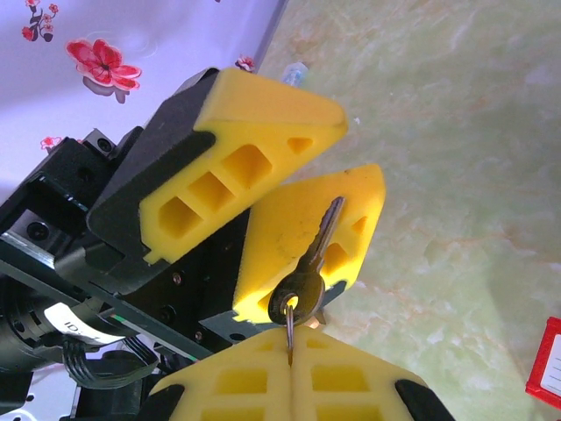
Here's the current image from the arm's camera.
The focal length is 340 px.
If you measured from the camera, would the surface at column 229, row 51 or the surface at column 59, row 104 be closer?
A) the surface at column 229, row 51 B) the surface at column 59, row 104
B
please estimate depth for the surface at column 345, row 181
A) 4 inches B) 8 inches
A
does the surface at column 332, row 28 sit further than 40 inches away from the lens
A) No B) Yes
A
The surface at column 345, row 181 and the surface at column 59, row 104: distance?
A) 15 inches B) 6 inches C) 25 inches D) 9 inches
C
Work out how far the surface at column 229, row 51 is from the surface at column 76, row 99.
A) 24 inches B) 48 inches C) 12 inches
C
